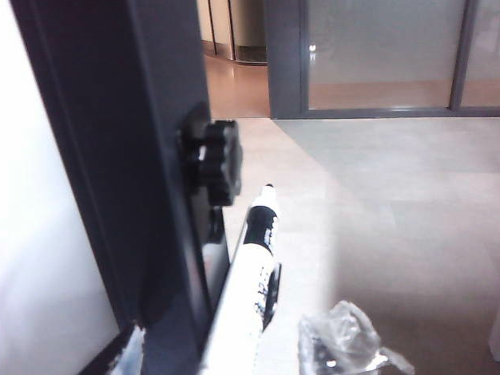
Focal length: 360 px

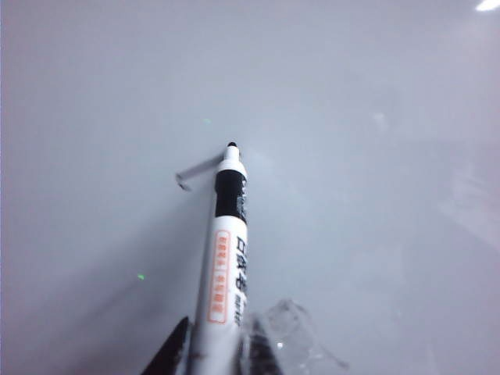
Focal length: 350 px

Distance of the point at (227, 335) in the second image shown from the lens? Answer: roughly 8.6 centimeters
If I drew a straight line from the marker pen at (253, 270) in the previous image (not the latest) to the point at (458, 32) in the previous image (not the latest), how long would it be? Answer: roughly 250.9 centimeters
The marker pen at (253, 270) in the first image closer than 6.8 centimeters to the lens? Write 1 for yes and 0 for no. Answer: 0
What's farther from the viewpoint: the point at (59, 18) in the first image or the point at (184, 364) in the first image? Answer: the point at (184, 364) in the first image
